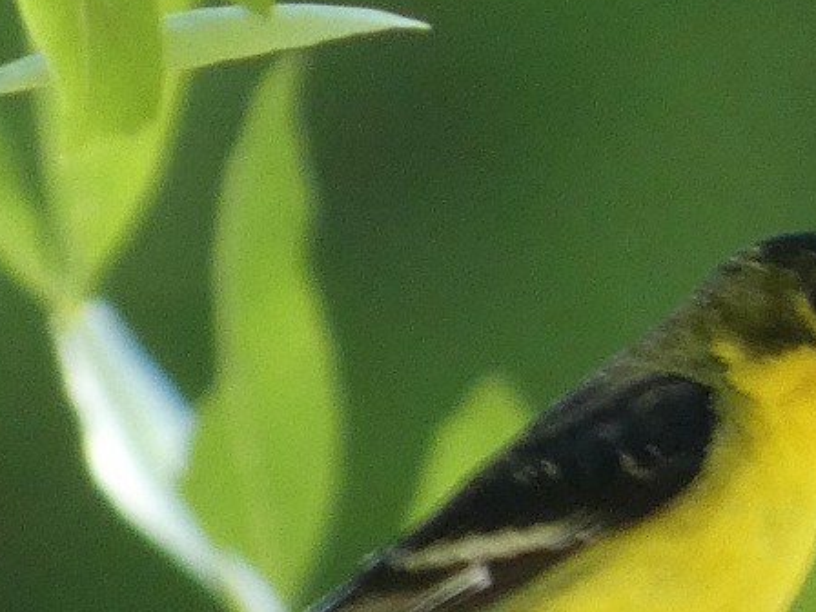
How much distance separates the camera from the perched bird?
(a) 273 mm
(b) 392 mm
b
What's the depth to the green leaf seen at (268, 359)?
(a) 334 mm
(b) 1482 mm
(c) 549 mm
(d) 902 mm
a
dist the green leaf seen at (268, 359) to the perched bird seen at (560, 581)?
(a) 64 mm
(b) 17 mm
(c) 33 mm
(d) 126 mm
a
